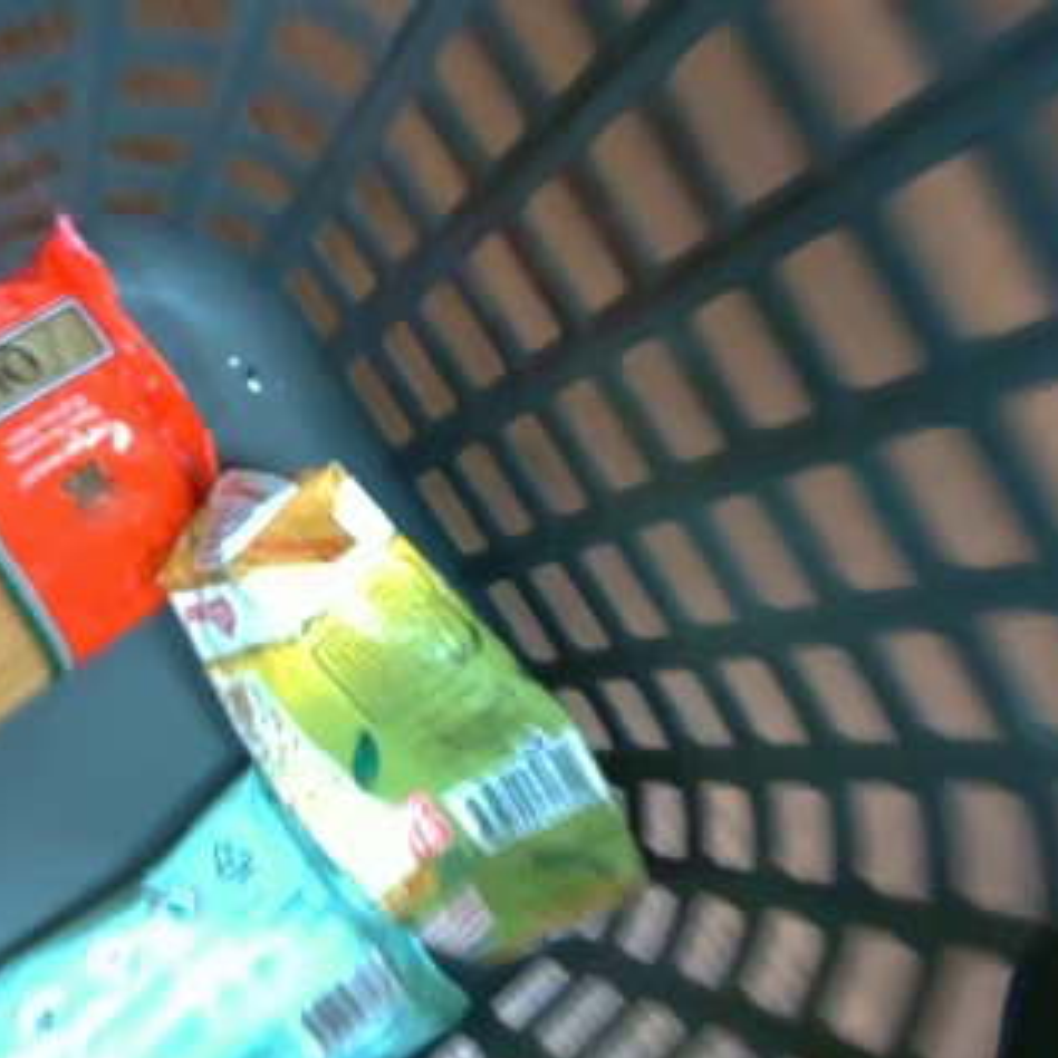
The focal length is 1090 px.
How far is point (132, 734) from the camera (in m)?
0.281
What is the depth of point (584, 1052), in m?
0.255
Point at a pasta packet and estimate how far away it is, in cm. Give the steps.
Position in the image: (420, 751)
Edge pixels: (202, 516), (576, 923)
Size in the image = √((576 − 202)² + (923 − 516)²) = 553 px
Actual size ≈ 13.3 cm
Distance = focal length × actual size ÷ size in the image = 1090 × 13.3 ÷ 553 = 26.2 cm
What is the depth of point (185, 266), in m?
0.294
